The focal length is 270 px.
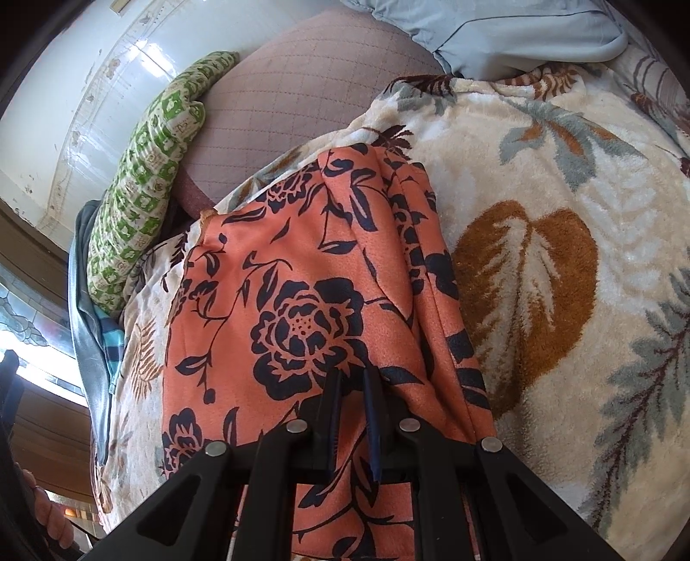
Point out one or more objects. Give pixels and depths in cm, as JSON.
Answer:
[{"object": "blanket", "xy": [561, 194], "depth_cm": 13.0}, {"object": "garment", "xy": [302, 268], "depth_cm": 14.3}]

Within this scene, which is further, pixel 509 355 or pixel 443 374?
pixel 509 355

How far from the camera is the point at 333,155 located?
0.153 meters

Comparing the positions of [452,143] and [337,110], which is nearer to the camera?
[452,143]

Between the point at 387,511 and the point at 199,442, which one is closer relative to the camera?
the point at 387,511

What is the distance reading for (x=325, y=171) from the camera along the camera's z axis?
15.3 centimetres

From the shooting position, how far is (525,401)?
9.8cm

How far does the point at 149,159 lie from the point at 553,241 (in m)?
0.510

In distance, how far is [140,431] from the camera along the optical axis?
0.851 ft

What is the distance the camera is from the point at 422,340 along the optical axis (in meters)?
0.108

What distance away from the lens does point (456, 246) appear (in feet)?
0.535

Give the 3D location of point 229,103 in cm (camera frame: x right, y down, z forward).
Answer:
(-19.2, -31.9, 30.0)

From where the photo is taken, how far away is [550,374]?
3.76 inches

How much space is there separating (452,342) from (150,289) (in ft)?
1.755

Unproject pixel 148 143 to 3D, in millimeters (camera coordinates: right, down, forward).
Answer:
(-315, -252, 265)

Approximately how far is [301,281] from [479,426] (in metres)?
0.111

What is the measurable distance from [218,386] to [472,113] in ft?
1.099

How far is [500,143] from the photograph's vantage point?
0.560 feet
